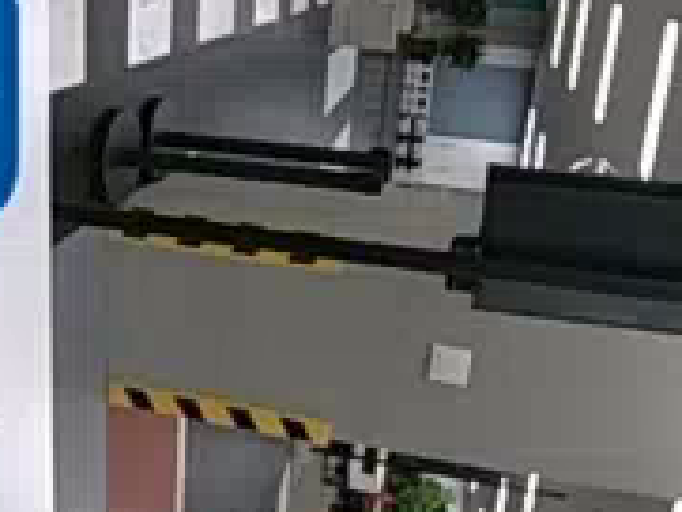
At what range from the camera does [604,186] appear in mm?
1769

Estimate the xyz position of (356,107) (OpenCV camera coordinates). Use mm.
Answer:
(153, -1637, 8833)

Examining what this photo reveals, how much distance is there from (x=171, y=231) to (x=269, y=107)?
3.101 metres

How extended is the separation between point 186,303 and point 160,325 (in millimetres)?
131

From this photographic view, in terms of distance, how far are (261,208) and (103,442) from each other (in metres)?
1.018

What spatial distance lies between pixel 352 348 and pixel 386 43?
16.709 feet

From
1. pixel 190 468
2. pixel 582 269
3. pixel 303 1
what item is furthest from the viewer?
pixel 303 1

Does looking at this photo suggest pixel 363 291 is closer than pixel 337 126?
Yes

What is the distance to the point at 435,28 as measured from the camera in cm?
1157.1

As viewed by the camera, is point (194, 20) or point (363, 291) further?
point (194, 20)

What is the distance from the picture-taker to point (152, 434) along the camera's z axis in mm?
3462

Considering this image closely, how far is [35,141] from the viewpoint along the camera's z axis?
620 millimetres

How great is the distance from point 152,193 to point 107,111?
40.0cm

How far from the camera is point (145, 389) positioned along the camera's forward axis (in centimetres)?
286.4

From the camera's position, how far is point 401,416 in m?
2.748

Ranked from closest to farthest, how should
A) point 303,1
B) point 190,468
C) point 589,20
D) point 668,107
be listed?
point 190,468, point 303,1, point 668,107, point 589,20

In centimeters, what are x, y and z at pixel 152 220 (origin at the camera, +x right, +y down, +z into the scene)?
(-42.7, -8.3, 182.2)

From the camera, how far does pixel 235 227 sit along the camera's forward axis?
1.808 meters

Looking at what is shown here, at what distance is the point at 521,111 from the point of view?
11.654m

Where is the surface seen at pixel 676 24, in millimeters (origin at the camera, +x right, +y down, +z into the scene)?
(2477, -1728, 6041)

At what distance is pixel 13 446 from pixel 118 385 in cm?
229.4

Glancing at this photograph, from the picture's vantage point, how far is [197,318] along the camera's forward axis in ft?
9.003

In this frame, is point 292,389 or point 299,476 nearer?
point 292,389
